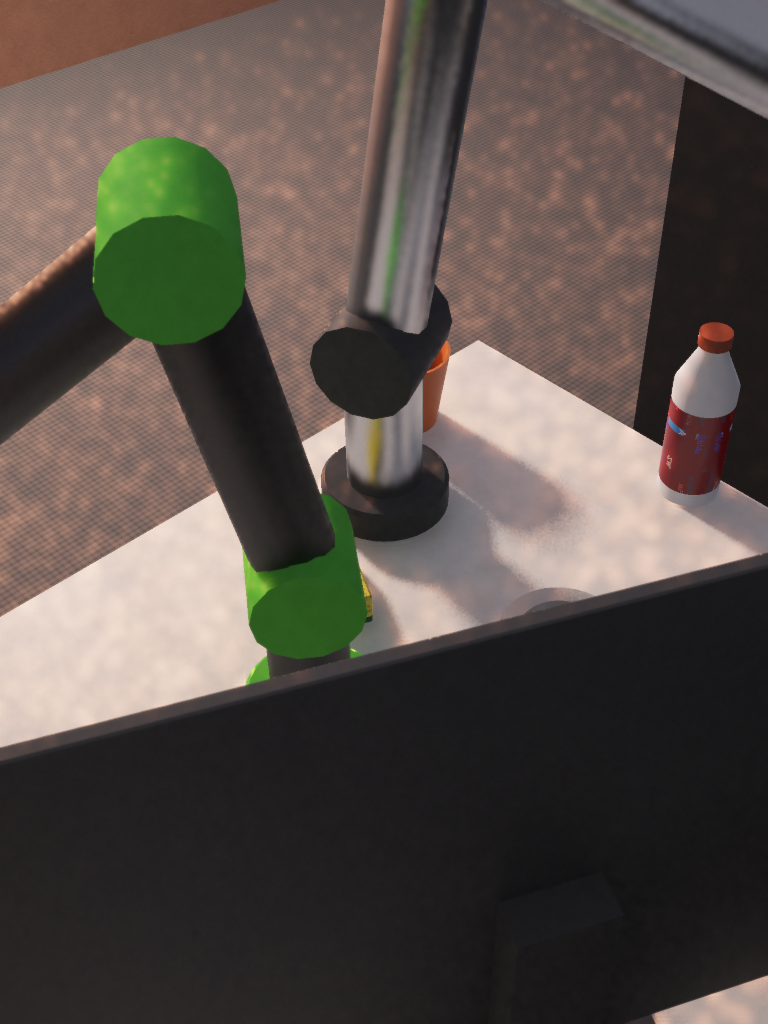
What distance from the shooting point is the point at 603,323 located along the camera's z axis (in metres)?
2.549

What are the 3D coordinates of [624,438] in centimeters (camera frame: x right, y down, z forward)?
(24.6, -7.5, 132.2)

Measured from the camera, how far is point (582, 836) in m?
0.612

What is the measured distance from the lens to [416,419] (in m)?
1.165

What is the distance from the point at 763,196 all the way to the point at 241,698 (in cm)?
121.7

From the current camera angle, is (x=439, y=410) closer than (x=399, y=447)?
No

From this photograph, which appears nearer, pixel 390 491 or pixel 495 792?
pixel 495 792

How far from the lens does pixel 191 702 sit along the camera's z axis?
1.546ft

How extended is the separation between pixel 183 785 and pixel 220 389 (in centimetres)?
34.8

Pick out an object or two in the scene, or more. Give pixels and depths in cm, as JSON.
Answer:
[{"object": "bottle", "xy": [700, 420], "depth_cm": 117.4}]

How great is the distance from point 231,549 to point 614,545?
35.8cm

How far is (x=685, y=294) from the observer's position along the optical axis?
5.440ft

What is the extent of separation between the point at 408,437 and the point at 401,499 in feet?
0.223

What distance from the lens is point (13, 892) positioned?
1.650 feet

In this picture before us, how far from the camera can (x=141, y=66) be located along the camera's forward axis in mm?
3465

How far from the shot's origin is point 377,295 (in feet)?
3.461

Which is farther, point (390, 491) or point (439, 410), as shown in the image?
point (439, 410)

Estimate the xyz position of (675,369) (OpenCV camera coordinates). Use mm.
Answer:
(391, -191, 1735)
